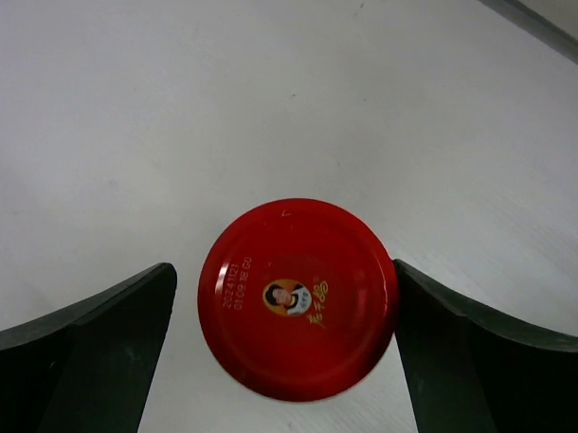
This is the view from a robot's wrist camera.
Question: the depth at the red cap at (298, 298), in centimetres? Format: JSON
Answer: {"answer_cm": 11.6}

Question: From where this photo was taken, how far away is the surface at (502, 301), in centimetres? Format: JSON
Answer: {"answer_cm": 23.8}

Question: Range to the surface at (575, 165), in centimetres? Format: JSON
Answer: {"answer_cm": 25.6}

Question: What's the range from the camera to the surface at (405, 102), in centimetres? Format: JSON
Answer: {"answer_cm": 27.2}

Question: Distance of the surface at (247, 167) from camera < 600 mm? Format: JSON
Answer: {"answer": true}

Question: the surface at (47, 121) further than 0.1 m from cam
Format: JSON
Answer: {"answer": true}

